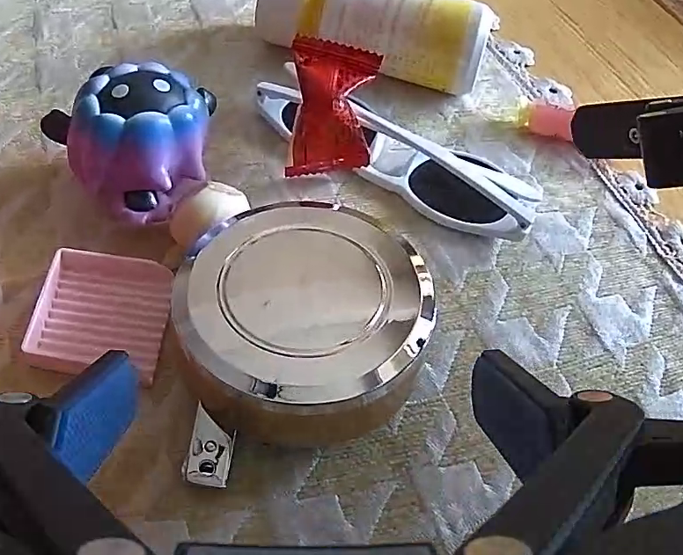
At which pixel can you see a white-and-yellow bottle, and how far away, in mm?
[374, 22], 272 mm

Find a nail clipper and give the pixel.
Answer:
[208, 453]

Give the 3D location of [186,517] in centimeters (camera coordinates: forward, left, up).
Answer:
(17.3, 4.2, -6.8)

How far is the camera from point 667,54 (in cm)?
36.1

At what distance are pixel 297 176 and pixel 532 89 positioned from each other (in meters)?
0.136

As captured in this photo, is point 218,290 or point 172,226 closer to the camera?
point 218,290

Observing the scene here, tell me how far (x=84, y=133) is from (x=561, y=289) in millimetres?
179

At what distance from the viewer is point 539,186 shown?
271 millimetres

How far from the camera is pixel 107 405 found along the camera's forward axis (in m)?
0.126

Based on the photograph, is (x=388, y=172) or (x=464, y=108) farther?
(x=464, y=108)

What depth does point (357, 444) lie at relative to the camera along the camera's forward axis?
0.193 metres

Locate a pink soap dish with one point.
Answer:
(96,320)

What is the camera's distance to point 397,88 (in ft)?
0.977

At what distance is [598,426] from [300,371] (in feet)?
0.292

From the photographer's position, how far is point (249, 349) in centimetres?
17.2

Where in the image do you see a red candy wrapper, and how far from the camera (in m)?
[326,119], 0.233 m

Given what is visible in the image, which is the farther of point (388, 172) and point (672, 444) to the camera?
point (388, 172)

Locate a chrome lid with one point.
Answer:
(303, 313)

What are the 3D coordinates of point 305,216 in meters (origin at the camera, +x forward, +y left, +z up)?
(0.202, 0.011, 0.019)

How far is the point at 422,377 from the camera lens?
210 mm

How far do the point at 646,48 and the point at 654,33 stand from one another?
2.5 centimetres

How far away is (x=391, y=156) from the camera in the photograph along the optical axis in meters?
0.270
